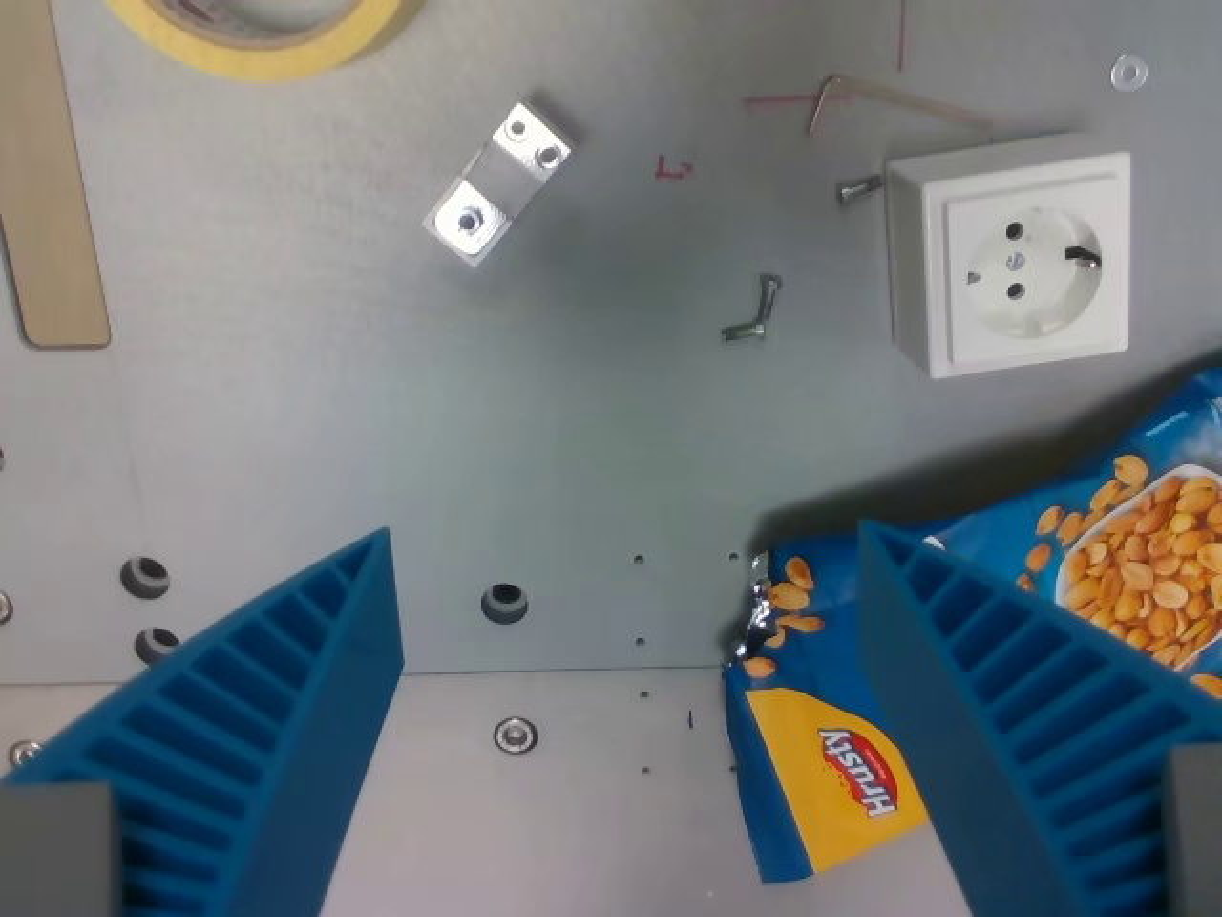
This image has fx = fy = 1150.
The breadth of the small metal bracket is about 0.8 inches.
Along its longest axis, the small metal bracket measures 2.1 inches.
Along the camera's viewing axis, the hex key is 14.6 inches out.
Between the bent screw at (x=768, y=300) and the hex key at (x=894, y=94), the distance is 3.0 inches.
